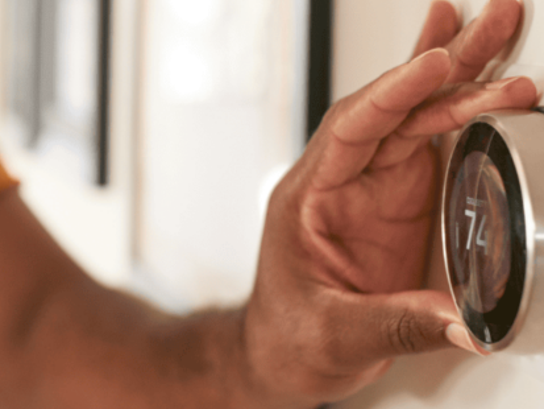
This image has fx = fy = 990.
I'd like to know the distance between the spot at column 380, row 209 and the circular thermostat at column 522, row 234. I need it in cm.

9.0cm

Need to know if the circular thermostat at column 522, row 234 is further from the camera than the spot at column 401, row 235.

no

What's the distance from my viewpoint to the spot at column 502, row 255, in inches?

13.7in

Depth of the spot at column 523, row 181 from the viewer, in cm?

33.9cm

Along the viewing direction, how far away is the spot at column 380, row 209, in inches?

16.6in

